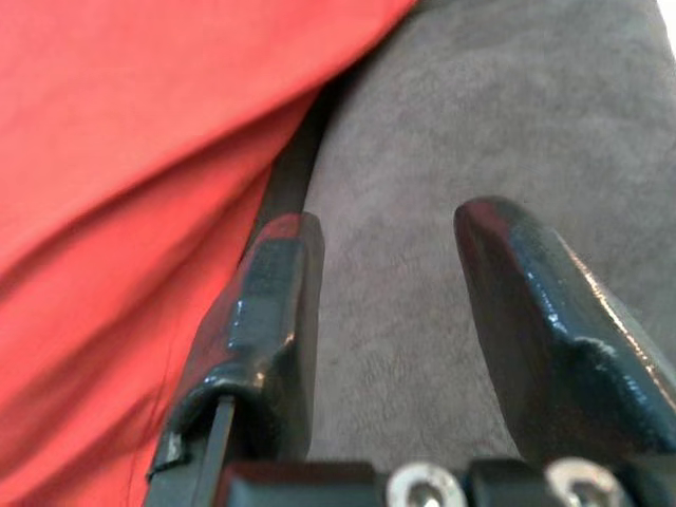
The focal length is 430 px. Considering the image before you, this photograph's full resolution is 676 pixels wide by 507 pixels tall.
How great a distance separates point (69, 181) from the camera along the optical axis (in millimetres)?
237

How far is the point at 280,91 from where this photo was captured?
276 millimetres

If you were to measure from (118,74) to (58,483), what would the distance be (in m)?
0.249

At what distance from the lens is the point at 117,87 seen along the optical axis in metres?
0.282

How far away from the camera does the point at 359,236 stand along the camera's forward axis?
235 millimetres

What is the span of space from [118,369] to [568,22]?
36.0cm

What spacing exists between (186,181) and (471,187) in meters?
0.161

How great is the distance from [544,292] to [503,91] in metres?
0.229

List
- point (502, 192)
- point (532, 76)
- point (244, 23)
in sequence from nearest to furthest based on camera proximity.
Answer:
point (502, 192) → point (532, 76) → point (244, 23)

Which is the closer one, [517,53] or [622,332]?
[622,332]

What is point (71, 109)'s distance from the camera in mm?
272

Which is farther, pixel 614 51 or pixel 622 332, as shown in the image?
pixel 614 51

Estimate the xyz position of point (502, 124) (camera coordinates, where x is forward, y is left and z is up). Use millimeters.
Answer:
(238, -92, 70)

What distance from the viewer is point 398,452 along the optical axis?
15.0cm

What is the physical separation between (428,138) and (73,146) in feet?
0.699

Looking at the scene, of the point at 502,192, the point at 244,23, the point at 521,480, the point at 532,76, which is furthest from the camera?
the point at 244,23

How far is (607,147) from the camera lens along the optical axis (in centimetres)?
20.9

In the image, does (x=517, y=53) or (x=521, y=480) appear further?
(x=517, y=53)

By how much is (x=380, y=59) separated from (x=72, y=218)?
0.227 m

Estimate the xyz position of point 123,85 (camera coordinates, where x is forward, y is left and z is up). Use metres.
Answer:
(0.283, 0.145, 0.110)

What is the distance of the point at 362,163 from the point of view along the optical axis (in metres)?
0.272

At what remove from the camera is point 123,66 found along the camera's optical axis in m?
0.293

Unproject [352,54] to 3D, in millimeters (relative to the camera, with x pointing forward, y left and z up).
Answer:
(303, -10, 139)
